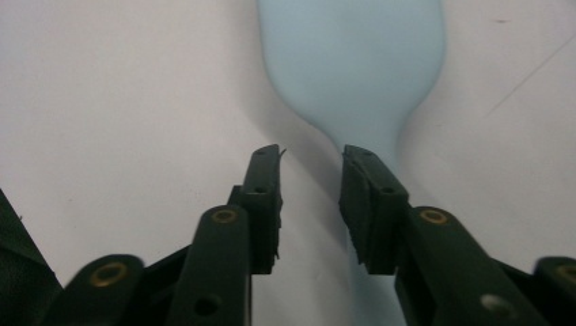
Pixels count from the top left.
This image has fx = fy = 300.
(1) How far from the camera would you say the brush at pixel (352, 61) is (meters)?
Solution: I'd say 0.10 m.
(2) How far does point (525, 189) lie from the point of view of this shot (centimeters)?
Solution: The camera is 13 cm from point (525, 189).
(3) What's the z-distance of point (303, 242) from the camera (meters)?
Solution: Maybe 0.14 m.
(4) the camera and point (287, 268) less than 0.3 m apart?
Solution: Yes
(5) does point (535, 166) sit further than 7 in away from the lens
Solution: No
